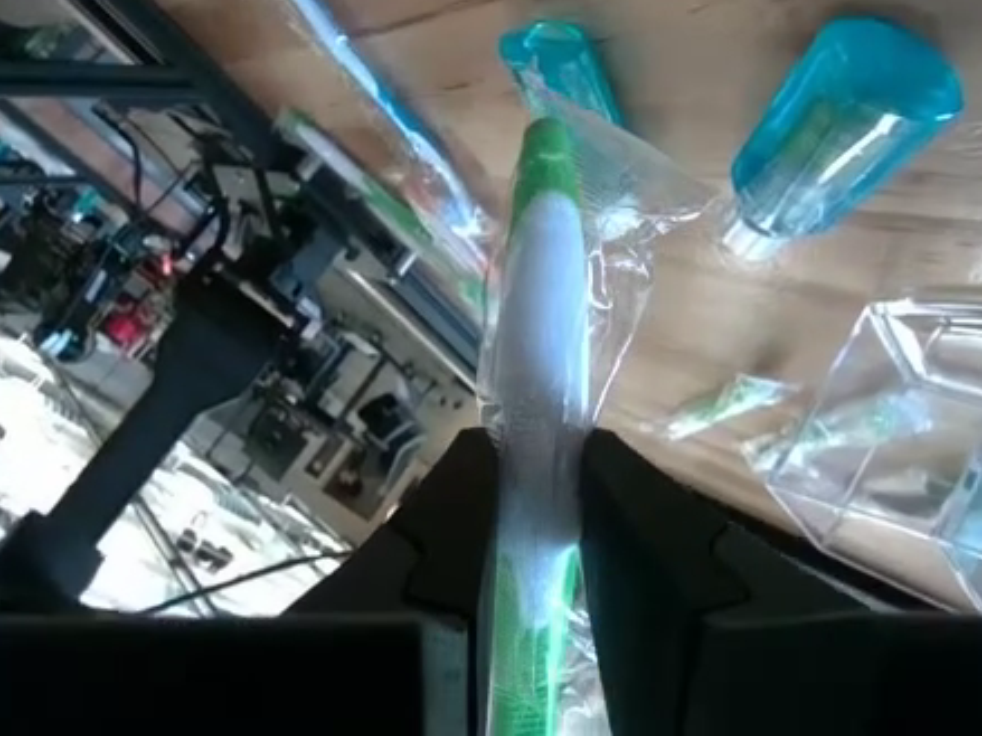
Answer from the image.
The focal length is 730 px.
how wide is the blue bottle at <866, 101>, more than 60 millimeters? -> no
